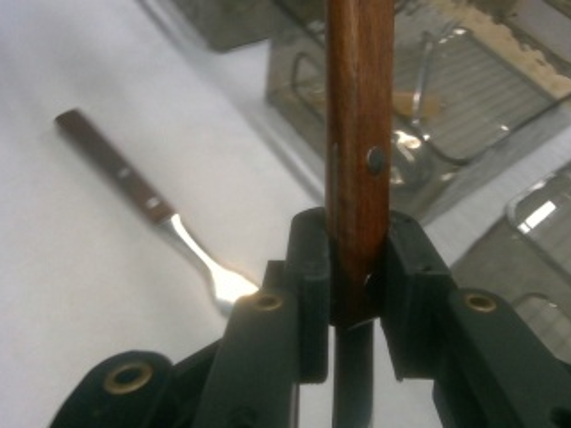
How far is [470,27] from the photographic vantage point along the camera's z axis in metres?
0.389

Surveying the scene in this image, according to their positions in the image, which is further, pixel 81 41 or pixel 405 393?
pixel 81 41

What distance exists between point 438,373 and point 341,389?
2.3 cm

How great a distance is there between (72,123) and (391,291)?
232 mm

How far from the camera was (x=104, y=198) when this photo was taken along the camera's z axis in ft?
0.749

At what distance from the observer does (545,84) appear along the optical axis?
35.2 centimetres

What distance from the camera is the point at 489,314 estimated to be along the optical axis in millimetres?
63

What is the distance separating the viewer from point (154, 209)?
21.8 cm

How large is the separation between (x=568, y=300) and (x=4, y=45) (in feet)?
1.214

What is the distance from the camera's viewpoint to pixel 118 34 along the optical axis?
0.309m

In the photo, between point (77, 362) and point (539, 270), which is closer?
point (539, 270)

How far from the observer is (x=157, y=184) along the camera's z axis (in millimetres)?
239

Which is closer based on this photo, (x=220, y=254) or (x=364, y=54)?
(x=364, y=54)

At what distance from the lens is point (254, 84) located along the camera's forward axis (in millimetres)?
299

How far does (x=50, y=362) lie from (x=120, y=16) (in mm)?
266

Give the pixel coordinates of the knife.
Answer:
(359, 161)

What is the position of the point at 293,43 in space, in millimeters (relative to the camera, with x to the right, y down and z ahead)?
(5, -101, 230)

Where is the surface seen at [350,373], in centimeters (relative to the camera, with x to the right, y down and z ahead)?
(1.5, 3.5, 8.5)
